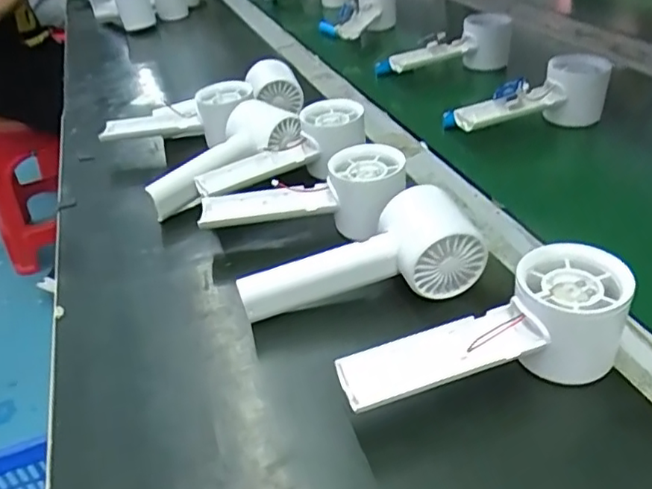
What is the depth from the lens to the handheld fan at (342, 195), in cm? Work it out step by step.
Edge pixels: (203, 198), (392, 198)
Real span across the view ~ 14.6 cm
Span in pixels = 392 - 203 = 189 px
Focal length ~ 590 px
Distance = focal length * real span / span in pixels = 590 * 14.6 / 189 = 45.6 cm
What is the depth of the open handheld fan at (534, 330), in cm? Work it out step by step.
Edge pixels: (335, 360), (624, 326)
Real span across the view ~ 15.8 cm
Span in pixels = sqrt((624 - 335)**2 + (360 - 326)**2) = 291 px
Distance = focal length * real span / span in pixels = 590 * 15.8 / 291 = 32.0 cm
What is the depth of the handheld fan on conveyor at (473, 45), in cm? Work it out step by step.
Edge pixels: (375, 64), (508, 56)
Real span across the view ~ 17.0 cm
Span in pixels = sqrt((508 - 375)**2 + (64 - 56)**2) = 133 px
Distance = focal length * real span / span in pixels = 590 * 17.0 / 133 = 75.4 cm
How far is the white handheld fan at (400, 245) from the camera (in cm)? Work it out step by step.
Edge pixels: (251, 321), (459, 209)
Real span across the view ~ 15.8 cm
Span in pixels = sqrt((459 - 251)**2 + (321 - 209)**2) = 236 px
Distance = focal length * real span / span in pixels = 590 * 15.8 / 236 = 39.5 cm
